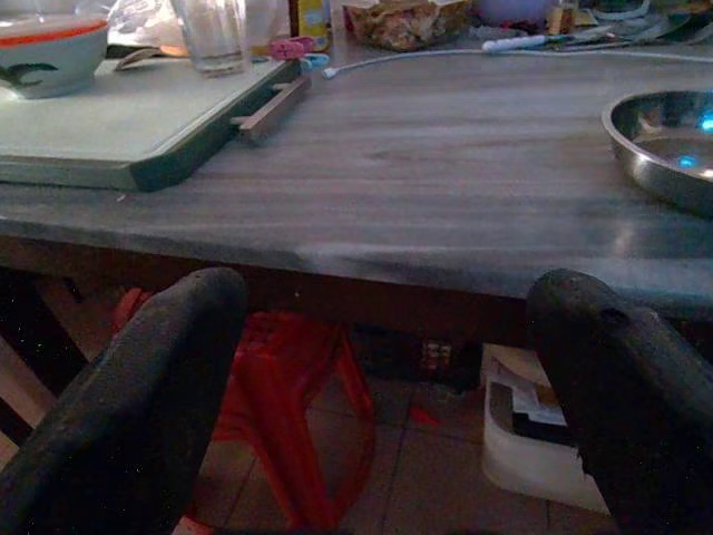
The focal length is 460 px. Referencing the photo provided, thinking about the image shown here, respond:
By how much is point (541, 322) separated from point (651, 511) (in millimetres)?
40

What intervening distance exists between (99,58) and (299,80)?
19.8cm

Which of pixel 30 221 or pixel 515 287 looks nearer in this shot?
pixel 515 287

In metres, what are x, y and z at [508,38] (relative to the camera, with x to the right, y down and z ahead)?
(0.178, -0.277, 0.553)

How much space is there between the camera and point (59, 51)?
409mm

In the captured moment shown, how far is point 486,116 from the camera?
1.191 ft

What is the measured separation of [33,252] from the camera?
0.307 metres

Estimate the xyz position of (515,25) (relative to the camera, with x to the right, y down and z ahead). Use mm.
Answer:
(199, -314, 591)

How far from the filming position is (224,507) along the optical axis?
82.2 cm

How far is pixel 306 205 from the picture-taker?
0.270 meters

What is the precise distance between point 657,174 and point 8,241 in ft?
1.321

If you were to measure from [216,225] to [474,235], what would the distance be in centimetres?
14.3

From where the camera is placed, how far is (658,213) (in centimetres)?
23.9

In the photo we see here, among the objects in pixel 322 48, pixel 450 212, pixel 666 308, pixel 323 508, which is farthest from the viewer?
pixel 323 508

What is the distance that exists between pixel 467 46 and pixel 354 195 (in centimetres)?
36.9

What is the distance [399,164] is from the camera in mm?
306

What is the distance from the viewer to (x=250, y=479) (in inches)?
33.41

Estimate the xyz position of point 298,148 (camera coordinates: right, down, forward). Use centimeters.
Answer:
(-4.7, -8.6, 33.3)

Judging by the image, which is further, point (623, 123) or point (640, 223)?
point (623, 123)

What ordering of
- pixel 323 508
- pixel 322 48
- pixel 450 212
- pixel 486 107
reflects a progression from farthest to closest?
pixel 323 508
pixel 322 48
pixel 486 107
pixel 450 212

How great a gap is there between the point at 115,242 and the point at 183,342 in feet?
0.797

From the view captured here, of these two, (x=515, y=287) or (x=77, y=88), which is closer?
(x=515, y=287)

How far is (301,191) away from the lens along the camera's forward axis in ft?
0.929
